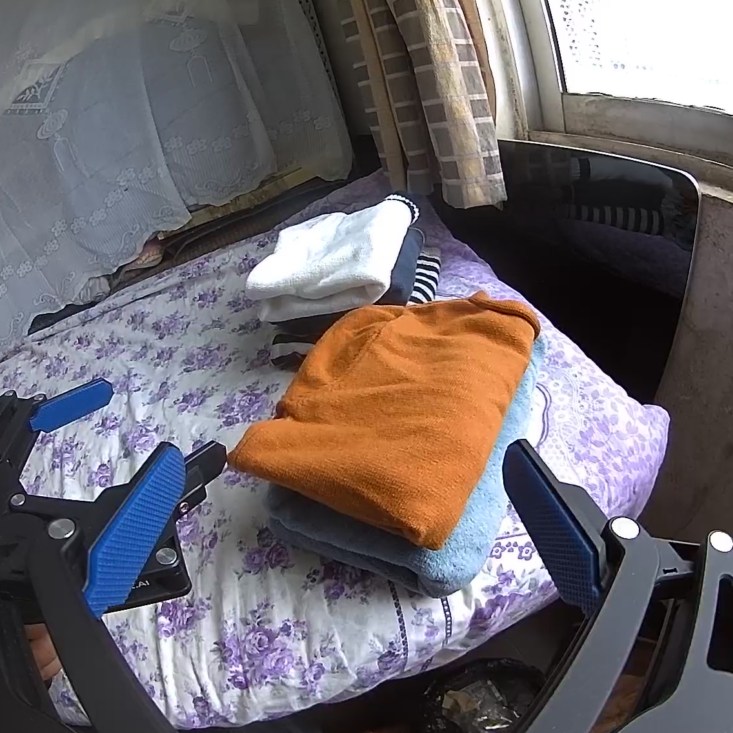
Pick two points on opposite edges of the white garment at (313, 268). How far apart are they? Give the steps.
True size ~ 17.9 cm
Edges: (247, 288), (402, 243)
Apparent size = sqrt((402 - 247)**2 + (288 - 243)**2) = 161 px
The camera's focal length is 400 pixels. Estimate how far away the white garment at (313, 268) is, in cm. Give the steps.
Depth = focal length * true size / apparent size = 400 * 17.9 / 161 = 44.5 cm
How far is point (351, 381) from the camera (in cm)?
28.8
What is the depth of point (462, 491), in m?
0.20
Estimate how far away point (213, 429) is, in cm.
43.4
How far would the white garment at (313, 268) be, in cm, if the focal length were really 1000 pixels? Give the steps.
Depth = focal length * true size / apparent size = 1000 * 17.9 / 161 = 111.2 cm
